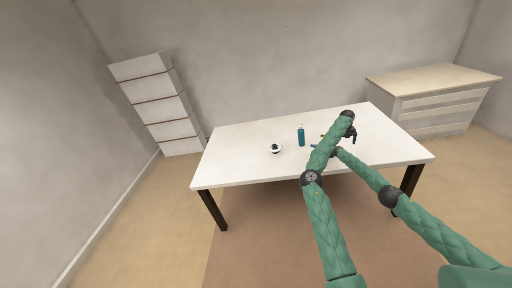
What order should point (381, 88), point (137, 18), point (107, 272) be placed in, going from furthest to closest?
point (137, 18) → point (381, 88) → point (107, 272)

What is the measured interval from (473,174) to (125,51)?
187.26 inches

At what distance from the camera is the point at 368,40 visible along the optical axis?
2593mm

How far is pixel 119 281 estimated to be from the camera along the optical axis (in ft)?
5.91

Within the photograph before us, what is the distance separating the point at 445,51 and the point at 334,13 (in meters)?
1.78

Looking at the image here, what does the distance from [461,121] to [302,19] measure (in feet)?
8.04

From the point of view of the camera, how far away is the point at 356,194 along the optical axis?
79.73 inches

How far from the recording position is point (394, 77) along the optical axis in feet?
8.20

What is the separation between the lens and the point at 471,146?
7.338 feet

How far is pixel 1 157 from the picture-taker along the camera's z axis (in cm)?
162.6

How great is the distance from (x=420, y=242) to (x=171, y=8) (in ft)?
12.48

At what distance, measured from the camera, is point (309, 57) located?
2.75m

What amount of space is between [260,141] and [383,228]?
142.0 centimetres

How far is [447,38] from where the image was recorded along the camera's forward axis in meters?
2.55

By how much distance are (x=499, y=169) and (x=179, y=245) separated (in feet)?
11.60

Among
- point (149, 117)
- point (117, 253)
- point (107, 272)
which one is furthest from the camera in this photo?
point (149, 117)

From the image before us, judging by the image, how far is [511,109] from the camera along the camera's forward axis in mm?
2134

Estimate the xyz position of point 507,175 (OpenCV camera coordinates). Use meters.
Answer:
(2.586, 0.324, 1.857)

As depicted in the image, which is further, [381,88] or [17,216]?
[381,88]

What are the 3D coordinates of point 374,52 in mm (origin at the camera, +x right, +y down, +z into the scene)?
(1759, -1358, 2681)

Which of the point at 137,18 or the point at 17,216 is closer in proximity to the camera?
the point at 17,216

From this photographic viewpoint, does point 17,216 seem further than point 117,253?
No

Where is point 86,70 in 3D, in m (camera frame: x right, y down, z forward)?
(-2.334, -1.012, 2.488)
